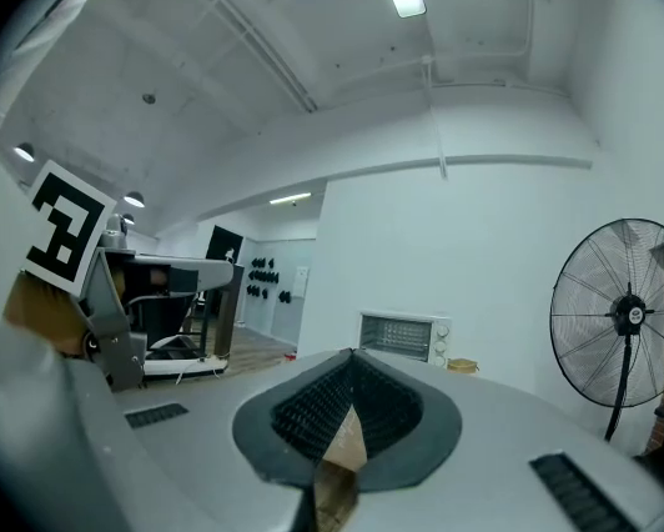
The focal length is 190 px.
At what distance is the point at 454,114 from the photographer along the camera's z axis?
1.073 meters

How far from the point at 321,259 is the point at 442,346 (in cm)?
103.3

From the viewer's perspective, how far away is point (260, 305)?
411.6 cm

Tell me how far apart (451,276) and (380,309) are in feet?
1.553

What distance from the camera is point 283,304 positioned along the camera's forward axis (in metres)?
3.770

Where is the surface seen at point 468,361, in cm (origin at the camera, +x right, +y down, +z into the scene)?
(67.3, 49.4, 74.9)

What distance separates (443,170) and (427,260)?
2.176 feet

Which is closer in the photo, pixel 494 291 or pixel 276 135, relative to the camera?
pixel 494 291

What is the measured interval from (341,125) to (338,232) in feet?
4.003

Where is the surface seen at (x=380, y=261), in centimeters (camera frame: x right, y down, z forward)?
(31.2, -2.8, 120.3)

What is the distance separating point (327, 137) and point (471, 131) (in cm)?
133.6

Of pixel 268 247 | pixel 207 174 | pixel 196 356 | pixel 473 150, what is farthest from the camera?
pixel 268 247

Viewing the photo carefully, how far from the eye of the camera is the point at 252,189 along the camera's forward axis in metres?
2.141

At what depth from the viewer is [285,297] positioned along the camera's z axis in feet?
12.356

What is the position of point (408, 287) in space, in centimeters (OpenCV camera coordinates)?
(45.9, 13.5, 107.3)

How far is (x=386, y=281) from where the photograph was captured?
115.3 cm

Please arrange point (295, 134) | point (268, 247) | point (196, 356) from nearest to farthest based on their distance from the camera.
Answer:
point (196, 356), point (295, 134), point (268, 247)

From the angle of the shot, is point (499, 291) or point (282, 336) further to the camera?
point (282, 336)

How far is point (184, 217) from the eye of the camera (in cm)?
330.6

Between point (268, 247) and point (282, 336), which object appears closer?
point (282, 336)

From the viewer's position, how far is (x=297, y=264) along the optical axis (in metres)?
3.807

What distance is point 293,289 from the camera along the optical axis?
3.717m

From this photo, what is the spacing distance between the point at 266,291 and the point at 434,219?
12.398 feet
